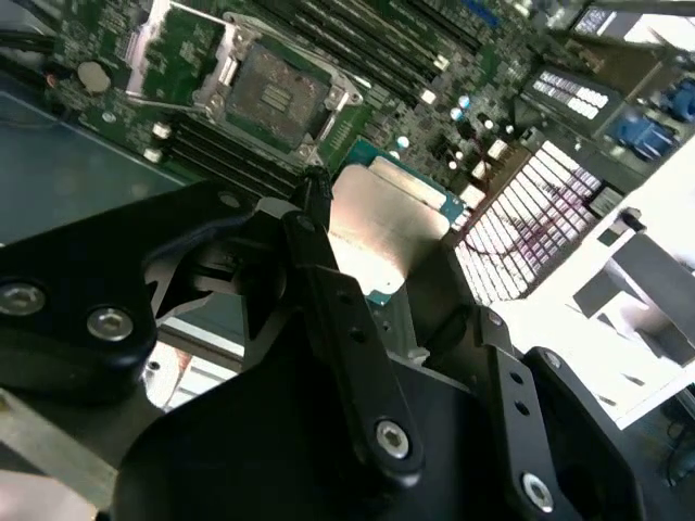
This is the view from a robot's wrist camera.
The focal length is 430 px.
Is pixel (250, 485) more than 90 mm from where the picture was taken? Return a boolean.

False

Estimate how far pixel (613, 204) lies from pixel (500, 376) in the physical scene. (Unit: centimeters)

It's about 13.3 cm.

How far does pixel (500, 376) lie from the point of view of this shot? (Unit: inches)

It's about 3.7 in away.

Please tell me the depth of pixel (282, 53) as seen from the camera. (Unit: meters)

Looks like 0.285 m.

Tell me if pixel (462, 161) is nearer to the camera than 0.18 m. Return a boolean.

False

